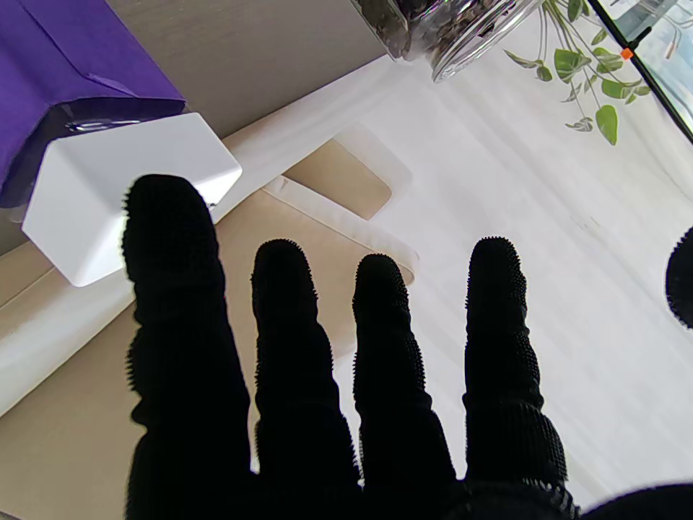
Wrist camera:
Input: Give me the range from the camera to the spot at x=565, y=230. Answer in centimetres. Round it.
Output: 63 cm
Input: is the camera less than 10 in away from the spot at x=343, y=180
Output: no
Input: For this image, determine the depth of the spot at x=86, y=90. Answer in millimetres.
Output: 137 mm
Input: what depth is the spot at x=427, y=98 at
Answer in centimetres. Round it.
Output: 60 cm
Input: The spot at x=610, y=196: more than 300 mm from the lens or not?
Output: yes
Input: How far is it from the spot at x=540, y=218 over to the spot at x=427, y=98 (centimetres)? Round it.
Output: 26 cm
